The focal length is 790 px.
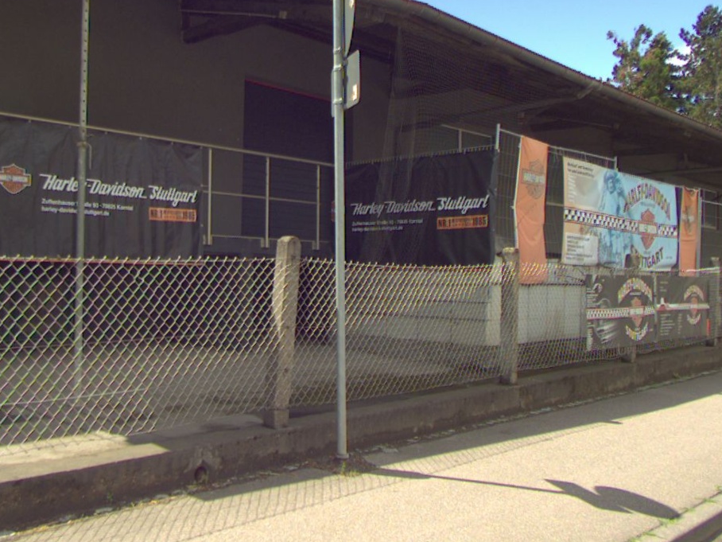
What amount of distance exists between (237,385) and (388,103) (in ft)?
28.7

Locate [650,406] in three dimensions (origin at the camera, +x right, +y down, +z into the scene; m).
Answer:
(2.82, 1.29, 8.49)

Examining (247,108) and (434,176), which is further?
(247,108)

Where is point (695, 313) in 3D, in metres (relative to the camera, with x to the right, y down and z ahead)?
(4.39, 0.54, 11.55)

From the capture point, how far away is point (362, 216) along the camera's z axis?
10.9 meters

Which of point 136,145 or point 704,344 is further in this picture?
point 704,344

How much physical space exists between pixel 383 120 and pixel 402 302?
17.6ft

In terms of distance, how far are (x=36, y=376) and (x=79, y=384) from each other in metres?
1.36

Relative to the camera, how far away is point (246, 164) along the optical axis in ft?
41.3

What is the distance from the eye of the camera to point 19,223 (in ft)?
24.6

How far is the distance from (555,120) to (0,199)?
13.8 metres

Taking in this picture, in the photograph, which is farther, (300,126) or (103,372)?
(300,126)

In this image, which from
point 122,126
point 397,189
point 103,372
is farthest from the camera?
point 397,189

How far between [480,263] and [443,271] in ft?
1.86

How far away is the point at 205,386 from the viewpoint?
24.1 ft

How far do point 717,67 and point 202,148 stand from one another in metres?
66.7

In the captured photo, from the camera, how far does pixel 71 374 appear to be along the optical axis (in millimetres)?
7432

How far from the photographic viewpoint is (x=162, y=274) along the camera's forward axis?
1088cm

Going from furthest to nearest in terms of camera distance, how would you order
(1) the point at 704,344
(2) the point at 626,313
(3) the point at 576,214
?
(1) the point at 704,344, (3) the point at 576,214, (2) the point at 626,313

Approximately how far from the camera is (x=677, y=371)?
11.0 metres

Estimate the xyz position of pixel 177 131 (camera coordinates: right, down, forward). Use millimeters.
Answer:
(-2652, -1935, 11124)

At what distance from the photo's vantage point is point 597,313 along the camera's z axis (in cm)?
912

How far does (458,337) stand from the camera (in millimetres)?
10011
